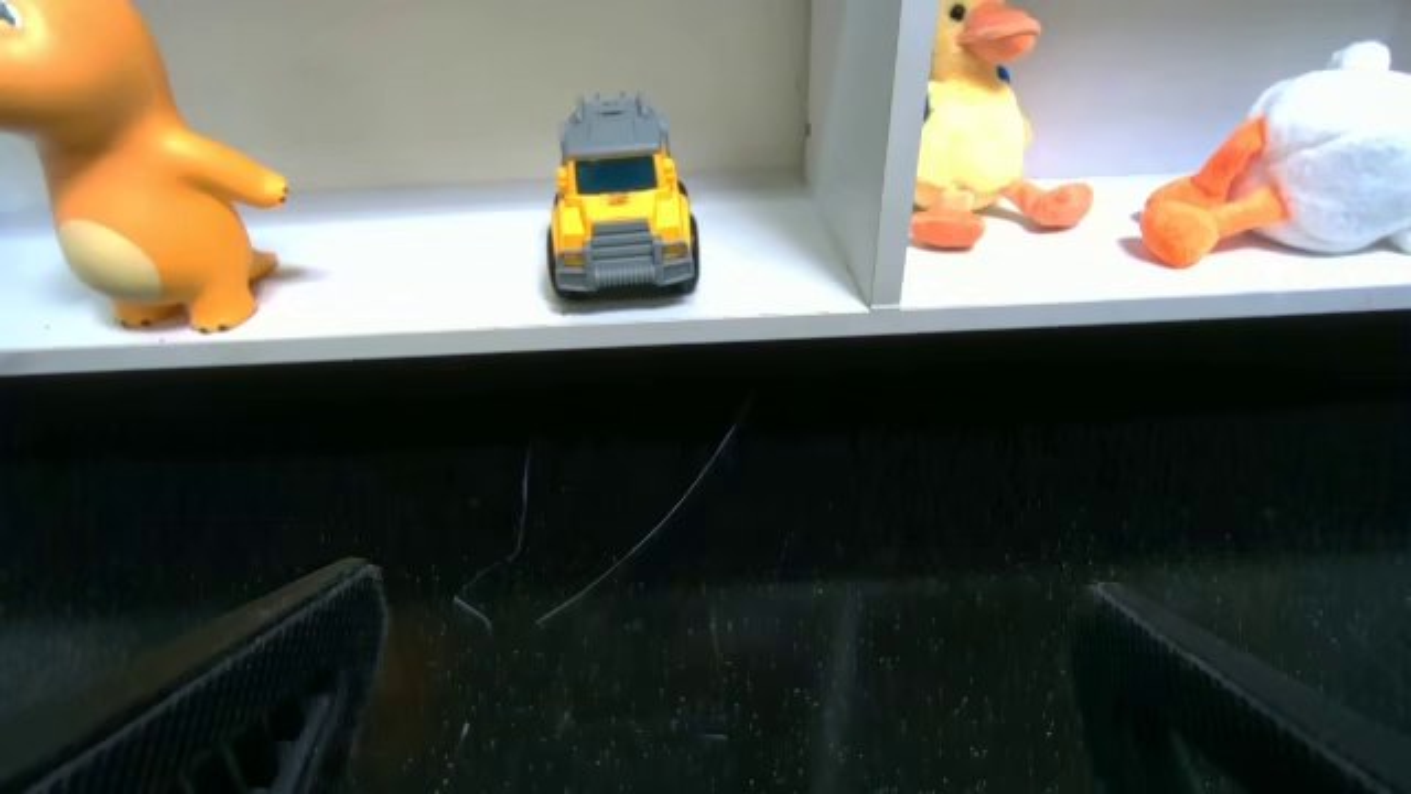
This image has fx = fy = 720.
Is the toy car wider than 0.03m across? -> Yep.
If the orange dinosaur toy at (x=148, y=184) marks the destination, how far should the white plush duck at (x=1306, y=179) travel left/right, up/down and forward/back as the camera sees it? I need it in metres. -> left: 0.462, down: 0.012 and back: 0.033
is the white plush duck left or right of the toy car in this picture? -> right
